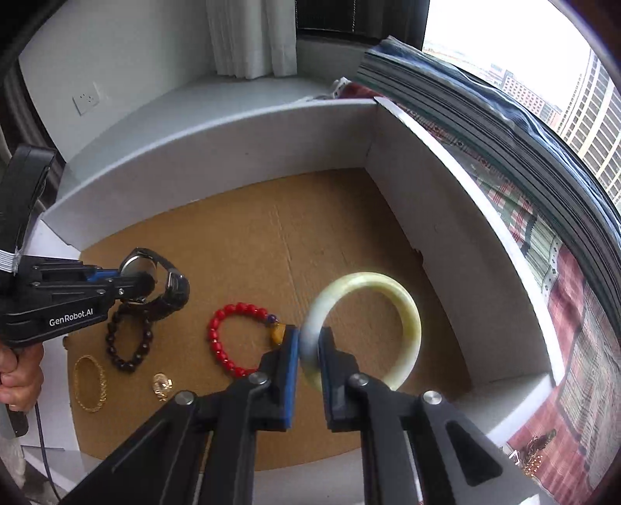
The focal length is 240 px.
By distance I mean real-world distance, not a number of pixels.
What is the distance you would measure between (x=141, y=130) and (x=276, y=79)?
15.47 inches

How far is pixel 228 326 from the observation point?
19.9cm

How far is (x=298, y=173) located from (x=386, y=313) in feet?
0.643

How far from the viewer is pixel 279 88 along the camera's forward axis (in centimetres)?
46.4

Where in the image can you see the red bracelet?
[221,342]

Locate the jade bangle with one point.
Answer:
[403, 307]

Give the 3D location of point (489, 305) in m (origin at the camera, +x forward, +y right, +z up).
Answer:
(0.139, 0.137, -0.027)

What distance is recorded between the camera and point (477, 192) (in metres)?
0.140

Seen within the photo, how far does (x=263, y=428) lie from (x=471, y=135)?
48.8 centimetres

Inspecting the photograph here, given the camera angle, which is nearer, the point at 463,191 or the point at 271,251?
the point at 463,191

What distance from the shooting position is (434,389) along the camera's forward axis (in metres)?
0.167

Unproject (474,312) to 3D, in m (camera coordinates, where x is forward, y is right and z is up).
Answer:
(0.158, 0.137, -0.036)

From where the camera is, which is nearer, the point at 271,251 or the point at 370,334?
the point at 370,334

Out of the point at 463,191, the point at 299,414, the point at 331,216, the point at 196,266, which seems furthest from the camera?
the point at 331,216

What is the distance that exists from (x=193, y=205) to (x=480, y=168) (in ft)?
1.462

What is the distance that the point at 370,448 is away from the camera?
0.150 ft

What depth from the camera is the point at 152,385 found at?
17.0 centimetres

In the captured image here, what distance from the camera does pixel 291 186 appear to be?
0.274 m

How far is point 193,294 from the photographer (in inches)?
8.42

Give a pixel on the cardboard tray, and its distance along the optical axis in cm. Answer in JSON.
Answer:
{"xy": [310, 232], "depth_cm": 24.3}
